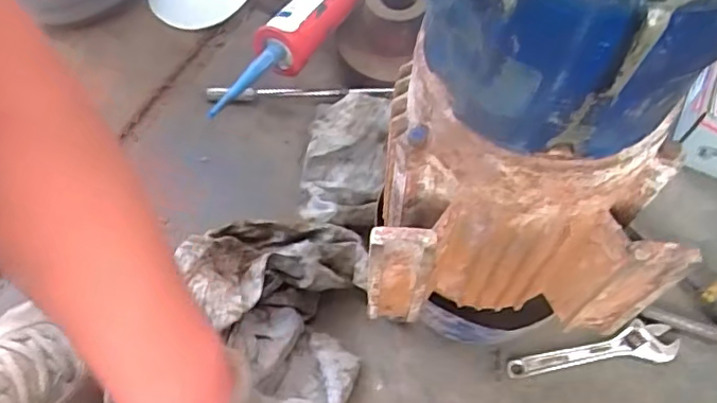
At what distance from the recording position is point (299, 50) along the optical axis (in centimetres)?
59.3

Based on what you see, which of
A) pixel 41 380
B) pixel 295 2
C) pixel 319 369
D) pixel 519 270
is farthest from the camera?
pixel 295 2

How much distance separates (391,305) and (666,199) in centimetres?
31.4

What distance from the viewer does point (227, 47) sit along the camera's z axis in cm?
67.9

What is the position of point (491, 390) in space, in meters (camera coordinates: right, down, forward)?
(0.111, 0.158, 0.531)

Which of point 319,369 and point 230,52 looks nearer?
point 319,369

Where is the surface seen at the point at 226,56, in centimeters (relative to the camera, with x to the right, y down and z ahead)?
(-14.1, -15.4, 67.8)

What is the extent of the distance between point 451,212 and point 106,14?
0.50 metres

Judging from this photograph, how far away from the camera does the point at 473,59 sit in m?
0.27

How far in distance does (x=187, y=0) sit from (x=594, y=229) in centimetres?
60.1

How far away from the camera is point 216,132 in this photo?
658 mm

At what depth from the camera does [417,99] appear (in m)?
0.34

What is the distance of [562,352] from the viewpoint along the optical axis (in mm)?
538

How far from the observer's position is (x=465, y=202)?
13.85 inches

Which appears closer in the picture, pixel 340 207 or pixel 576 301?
pixel 576 301

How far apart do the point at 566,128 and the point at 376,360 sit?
0.32 m

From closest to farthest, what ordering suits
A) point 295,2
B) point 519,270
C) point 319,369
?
point 519,270
point 319,369
point 295,2

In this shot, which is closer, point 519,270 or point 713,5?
point 713,5

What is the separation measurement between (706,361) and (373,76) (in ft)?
1.32

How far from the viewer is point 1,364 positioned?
0.44 metres

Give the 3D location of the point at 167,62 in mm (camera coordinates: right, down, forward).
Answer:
(-209, -153, 696)

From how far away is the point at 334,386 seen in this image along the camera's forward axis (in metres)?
0.51

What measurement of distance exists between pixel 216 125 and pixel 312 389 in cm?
29.2
